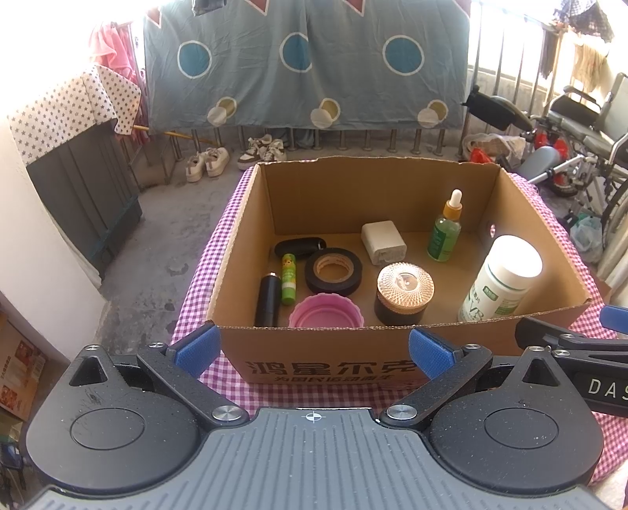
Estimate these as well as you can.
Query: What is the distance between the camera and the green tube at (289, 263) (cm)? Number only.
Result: 33.1
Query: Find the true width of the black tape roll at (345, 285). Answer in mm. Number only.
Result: 62
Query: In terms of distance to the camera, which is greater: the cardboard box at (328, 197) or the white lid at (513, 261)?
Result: cardboard box
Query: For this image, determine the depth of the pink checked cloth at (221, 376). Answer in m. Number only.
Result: 0.251
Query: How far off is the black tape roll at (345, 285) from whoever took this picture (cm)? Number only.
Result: 30.4
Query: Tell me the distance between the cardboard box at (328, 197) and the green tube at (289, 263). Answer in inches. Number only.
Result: 3.5
